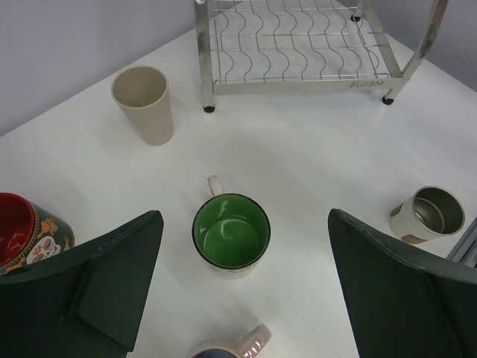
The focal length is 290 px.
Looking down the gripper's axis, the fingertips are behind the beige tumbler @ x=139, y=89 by 13.9 in.
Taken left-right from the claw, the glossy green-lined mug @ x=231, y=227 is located 0.8 in left.
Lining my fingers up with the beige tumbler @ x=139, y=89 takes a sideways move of 7.1 in left.
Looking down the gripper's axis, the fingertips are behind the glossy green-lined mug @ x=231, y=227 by 6.6 in.
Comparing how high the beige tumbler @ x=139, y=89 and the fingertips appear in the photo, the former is higher.
